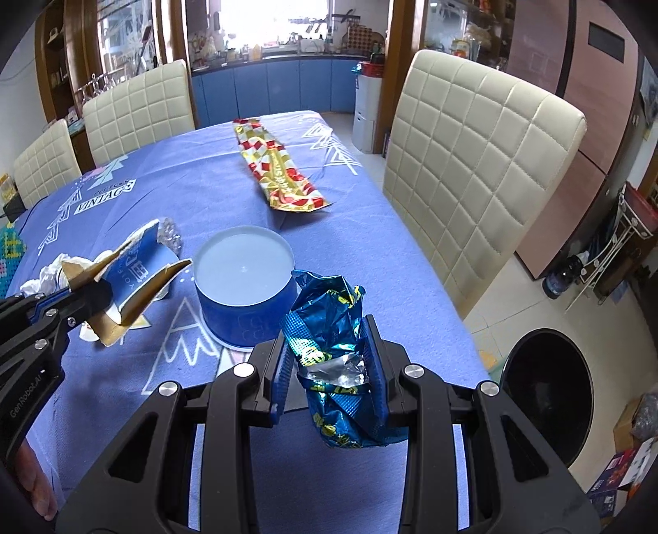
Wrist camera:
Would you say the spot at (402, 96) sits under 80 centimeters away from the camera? yes
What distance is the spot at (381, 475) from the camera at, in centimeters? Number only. 12.0
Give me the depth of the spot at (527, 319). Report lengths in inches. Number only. 39.2
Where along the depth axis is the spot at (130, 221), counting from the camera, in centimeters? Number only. 27.6
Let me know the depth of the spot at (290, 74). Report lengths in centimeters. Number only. 223.2
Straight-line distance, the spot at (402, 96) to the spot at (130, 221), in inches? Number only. 22.2
